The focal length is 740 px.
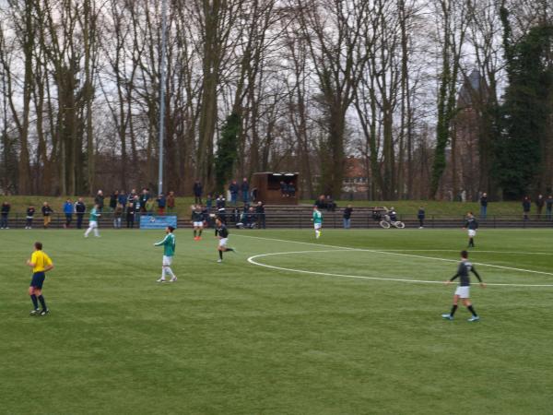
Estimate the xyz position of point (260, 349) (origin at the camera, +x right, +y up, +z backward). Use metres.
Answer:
(-0.27, -2.34, -12.13)

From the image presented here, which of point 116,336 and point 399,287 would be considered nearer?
point 116,336

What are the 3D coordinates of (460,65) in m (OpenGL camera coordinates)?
(17.14, 13.19, -68.75)

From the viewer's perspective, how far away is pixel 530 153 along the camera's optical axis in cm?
6694

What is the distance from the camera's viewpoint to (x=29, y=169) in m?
65.2

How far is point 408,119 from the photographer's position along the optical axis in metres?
71.4

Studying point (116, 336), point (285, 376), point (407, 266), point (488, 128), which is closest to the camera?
point (285, 376)

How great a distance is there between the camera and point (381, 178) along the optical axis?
233 feet

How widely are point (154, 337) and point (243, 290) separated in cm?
613

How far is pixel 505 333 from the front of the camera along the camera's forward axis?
13.9m

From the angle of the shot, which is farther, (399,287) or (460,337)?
(399,287)

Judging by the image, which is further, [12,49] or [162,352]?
[12,49]

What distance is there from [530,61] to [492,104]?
5378 mm

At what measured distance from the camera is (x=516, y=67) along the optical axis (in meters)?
66.4

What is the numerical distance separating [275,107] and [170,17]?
47.9 ft

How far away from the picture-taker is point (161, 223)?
4912cm

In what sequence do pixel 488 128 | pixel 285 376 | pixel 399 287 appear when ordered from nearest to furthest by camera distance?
pixel 285 376
pixel 399 287
pixel 488 128

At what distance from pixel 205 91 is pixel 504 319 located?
46607mm

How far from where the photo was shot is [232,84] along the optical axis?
6175 cm

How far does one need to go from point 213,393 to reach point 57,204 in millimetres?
46694

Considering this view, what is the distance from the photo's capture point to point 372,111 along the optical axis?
69125 millimetres

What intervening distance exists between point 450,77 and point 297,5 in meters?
16.3

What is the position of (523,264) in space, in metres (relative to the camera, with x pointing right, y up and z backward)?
(9.22, -2.11, -27.48)
